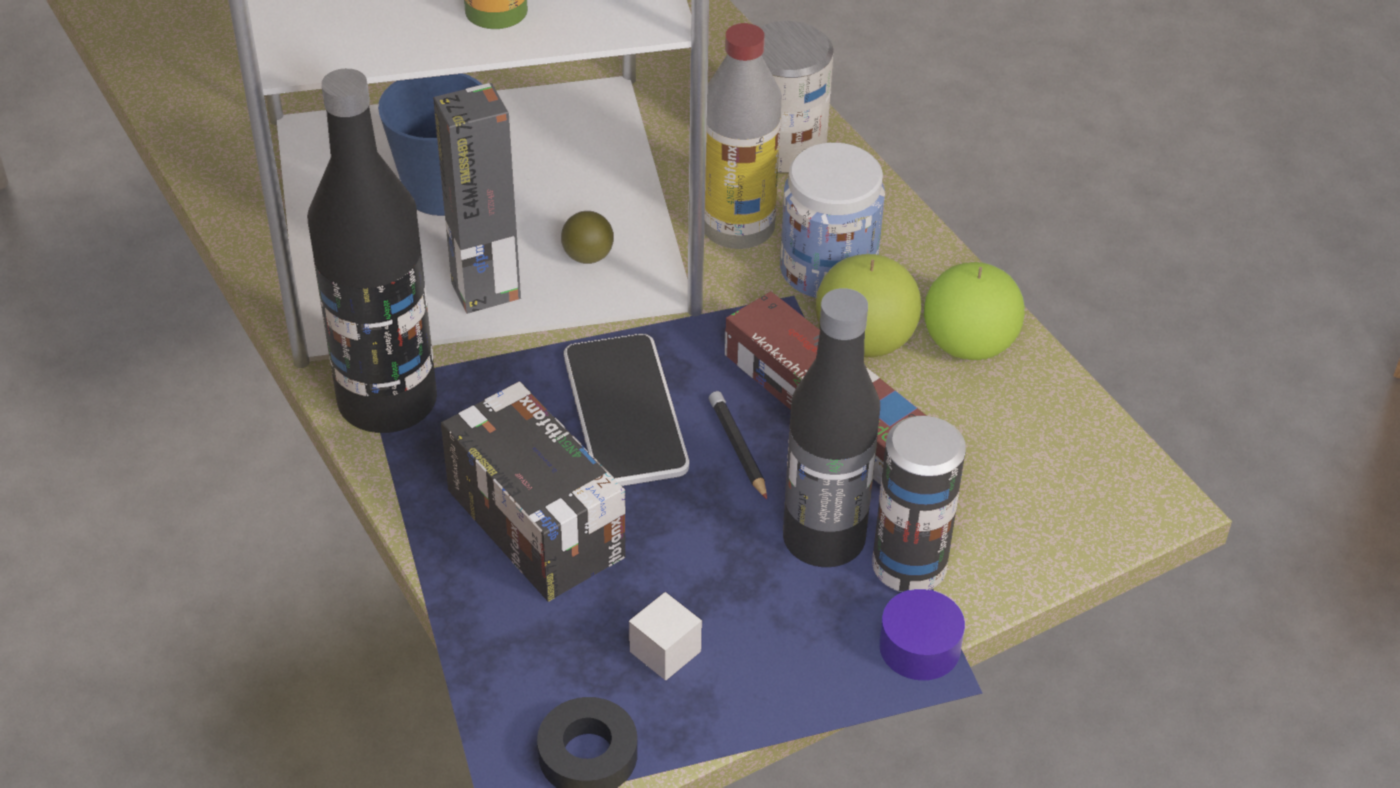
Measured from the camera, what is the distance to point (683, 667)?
4.739ft

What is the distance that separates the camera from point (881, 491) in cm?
144.3

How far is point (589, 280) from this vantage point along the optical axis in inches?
66.84

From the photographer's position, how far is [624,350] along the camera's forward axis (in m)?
1.64

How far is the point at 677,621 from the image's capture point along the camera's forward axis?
4.687 feet

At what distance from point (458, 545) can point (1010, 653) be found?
1050 mm

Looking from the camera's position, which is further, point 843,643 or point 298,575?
point 298,575

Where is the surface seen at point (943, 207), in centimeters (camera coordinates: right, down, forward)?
(33.6, -25.7, 292.6)

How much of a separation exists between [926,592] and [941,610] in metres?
0.02

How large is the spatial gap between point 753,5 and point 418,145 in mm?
1638

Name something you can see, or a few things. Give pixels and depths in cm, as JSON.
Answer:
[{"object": "ball", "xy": [587, 237], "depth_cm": 168.0}, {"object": "can", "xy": [917, 503], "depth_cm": 141.6}]

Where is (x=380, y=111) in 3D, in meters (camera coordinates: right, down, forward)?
(-0.255, -0.226, 1.696)

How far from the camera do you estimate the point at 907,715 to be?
2.35m

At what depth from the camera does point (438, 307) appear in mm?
1674

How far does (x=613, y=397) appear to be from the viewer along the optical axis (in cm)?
160.6

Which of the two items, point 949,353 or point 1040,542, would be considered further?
point 949,353

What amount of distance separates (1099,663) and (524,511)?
3.733 ft

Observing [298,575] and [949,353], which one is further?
[298,575]
